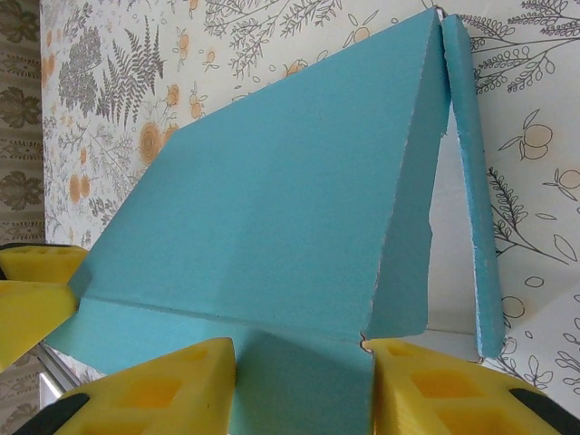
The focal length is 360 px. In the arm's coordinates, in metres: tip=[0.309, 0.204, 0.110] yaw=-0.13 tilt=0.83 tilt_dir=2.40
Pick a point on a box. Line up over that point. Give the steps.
Box: at (272, 217)
Going straight down, the gripper lands at: (297, 352)
Error right in the picture ~ -0.021 m
Error up in the picture ~ 0.036 m
Picture right, in the arm's axes = (cos(yaw), sin(yaw)) = (cos(-0.13), sin(-0.13)) = (0.992, -0.130)
Picture up, in the arm's axes = (-sin(yaw), cos(yaw)) = (0.130, 0.992)
Move = error right * picture right + error up * picture up = -0.021 * (0.992, -0.130) + 0.036 * (0.130, 0.992) = (-0.016, 0.038) m
New position = tip + move = (0.309, 0.204) + (-0.016, 0.038) = (0.293, 0.242) m
Length of the move = sqrt((-0.016)**2 + 0.038**2) = 0.041 m
Already lined up (within 0.02 m)? 0.041 >= 0.02, so no
